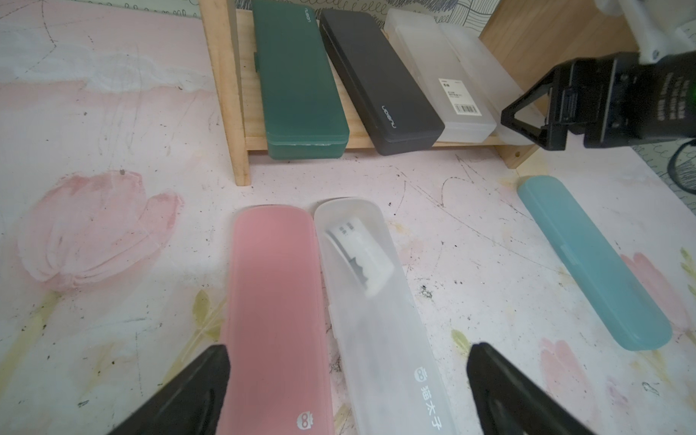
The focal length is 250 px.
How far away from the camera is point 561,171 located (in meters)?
0.421

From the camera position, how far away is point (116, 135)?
0.264 metres

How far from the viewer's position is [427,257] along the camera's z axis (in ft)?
0.924

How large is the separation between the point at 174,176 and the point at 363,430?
10.75 inches

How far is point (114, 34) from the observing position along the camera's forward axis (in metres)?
0.333

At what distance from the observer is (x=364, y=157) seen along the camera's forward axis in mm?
332

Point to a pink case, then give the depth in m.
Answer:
(276, 307), 0.209 m

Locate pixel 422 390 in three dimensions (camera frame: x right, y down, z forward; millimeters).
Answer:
(63, 136, 216)

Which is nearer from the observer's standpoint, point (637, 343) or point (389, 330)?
point (389, 330)

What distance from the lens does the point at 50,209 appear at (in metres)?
0.217

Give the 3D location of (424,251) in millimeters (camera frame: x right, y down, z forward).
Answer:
(84, 35, 284)

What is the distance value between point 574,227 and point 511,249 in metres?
0.100

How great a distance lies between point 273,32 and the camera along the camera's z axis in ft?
0.834

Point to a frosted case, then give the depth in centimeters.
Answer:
(375,327), 23.4 centimeters

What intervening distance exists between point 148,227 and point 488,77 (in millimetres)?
419

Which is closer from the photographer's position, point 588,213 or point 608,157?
point 588,213

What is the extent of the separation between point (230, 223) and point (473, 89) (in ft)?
0.995

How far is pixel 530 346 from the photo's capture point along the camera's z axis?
0.848ft

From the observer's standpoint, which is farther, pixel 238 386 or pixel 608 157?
pixel 608 157
